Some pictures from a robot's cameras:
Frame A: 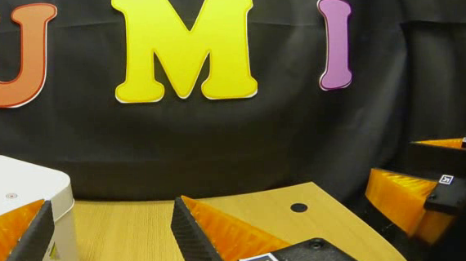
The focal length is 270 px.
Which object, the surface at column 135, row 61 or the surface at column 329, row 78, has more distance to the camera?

The surface at column 329, row 78.

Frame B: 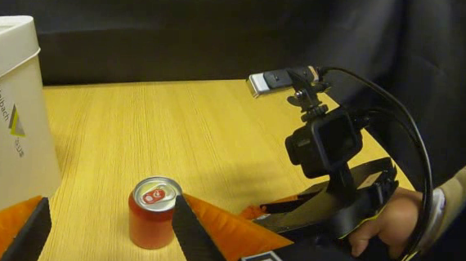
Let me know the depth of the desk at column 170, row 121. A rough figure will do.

52 cm.

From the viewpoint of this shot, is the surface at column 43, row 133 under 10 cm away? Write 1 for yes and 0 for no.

0

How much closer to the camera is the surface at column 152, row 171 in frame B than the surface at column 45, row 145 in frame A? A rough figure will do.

7 cm.

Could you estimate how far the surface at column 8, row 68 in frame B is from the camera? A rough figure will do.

16 cm.

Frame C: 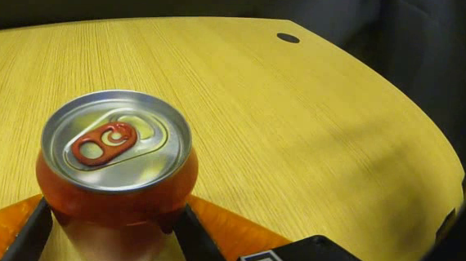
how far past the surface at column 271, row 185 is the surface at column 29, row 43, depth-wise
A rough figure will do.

7 cm.

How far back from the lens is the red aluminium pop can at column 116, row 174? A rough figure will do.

8 cm.

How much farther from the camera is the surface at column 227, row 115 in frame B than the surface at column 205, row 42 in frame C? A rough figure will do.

16 cm.

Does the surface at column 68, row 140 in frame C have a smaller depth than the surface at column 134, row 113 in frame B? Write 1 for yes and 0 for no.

1

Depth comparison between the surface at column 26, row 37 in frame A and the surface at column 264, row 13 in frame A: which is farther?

The surface at column 264, row 13 in frame A.

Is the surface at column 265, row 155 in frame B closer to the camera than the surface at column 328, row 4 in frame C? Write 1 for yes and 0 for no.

1

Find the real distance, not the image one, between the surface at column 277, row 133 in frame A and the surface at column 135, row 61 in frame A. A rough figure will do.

41 cm.

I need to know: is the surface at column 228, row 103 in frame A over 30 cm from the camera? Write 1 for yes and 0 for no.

1

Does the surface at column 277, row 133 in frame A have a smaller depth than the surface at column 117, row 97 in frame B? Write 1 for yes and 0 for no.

0

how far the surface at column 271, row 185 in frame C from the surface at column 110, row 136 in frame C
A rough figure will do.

17 cm.

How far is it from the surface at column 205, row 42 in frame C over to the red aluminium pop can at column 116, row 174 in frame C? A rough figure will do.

39 cm.

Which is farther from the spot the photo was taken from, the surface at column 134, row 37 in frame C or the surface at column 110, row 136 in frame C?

The surface at column 134, row 37 in frame C.

